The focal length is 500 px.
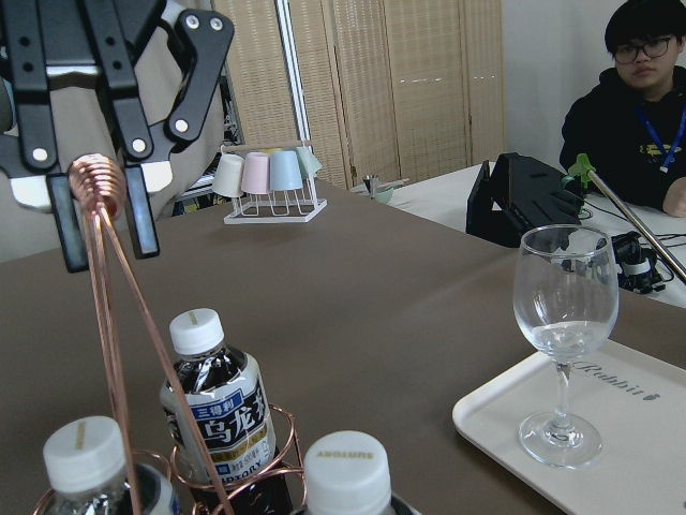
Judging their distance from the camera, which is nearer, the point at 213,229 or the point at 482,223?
the point at 482,223

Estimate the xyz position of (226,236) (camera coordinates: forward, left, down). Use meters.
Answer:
(1.125, 0.267, -0.044)

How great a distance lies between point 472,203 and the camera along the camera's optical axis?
3.193 feet

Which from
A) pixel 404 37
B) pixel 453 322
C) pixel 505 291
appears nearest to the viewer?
pixel 453 322

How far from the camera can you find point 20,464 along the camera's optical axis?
1.724ft

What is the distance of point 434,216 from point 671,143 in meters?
0.687

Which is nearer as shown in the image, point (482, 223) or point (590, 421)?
point (590, 421)

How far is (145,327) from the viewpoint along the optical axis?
30.41 inches

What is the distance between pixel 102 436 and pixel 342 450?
10.9cm

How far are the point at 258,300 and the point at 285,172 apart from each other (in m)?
0.399

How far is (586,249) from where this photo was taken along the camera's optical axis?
1.279 ft

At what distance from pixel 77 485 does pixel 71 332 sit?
68.0cm

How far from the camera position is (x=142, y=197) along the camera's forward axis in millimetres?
215

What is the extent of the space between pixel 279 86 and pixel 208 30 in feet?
5.691

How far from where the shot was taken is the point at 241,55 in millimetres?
1806

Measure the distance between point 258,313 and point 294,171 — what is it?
17.74 inches

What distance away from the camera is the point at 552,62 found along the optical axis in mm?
2833

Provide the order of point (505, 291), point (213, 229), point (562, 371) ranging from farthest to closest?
1. point (213, 229)
2. point (505, 291)
3. point (562, 371)

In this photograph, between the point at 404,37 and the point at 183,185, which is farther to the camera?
the point at 404,37

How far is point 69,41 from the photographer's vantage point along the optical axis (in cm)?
21.6

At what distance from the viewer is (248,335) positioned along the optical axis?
27.82 inches

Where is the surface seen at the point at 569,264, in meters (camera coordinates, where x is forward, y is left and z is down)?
(0.357, -0.162, 0.006)

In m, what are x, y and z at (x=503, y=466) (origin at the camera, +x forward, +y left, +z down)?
(0.428, -0.137, 0.182)
